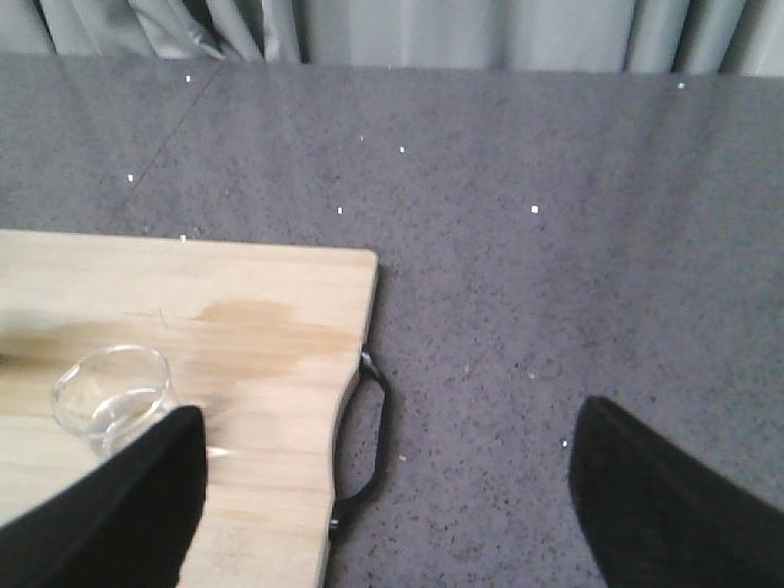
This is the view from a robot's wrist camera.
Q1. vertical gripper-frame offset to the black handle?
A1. 13.5 cm down

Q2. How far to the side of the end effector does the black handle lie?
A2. 2.4 cm left

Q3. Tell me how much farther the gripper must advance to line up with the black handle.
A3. 13.6 cm

